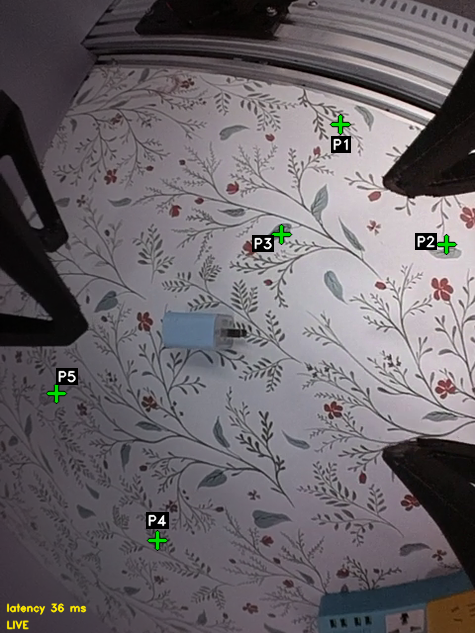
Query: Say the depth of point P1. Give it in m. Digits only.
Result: 0.24
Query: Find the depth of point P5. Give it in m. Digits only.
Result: 0.34
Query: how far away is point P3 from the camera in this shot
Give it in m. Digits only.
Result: 0.26
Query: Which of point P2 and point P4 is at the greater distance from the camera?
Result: point P4
